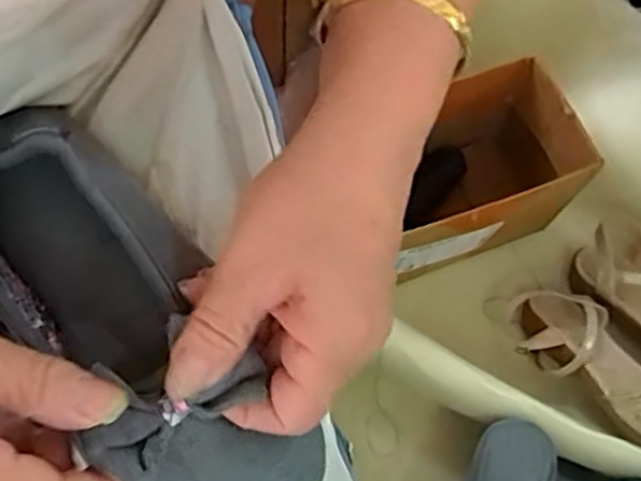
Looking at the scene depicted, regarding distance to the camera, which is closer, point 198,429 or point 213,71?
point 198,429

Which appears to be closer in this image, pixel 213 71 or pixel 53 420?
pixel 53 420

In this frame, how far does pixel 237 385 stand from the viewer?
0.878ft

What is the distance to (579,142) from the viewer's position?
0.708m

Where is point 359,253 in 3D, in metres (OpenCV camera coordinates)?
(0.012, 0.005, 0.247)

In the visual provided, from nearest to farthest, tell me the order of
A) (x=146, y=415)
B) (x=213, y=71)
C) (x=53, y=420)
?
(x=53, y=420), (x=146, y=415), (x=213, y=71)

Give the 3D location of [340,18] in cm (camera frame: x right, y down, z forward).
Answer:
(0.6, -8.2, 28.0)

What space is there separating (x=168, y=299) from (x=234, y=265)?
0.210ft

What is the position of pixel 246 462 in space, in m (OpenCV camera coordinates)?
(-0.030, 0.088, 0.272)

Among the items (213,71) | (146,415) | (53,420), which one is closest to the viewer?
(53,420)

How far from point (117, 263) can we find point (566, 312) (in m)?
0.551

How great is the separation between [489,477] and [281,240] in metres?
0.467

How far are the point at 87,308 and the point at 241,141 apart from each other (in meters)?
0.120

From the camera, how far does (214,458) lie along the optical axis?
0.270 meters

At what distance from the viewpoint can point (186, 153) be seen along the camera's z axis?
36.6 cm

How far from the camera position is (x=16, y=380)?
0.234 m

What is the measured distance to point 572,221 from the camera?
0.819 meters

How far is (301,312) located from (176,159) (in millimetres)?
146

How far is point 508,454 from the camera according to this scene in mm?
638

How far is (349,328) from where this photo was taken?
0.809 feet

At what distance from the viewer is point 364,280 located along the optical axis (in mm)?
248

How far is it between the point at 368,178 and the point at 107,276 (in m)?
0.143

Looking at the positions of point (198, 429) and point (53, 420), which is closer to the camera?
point (53, 420)
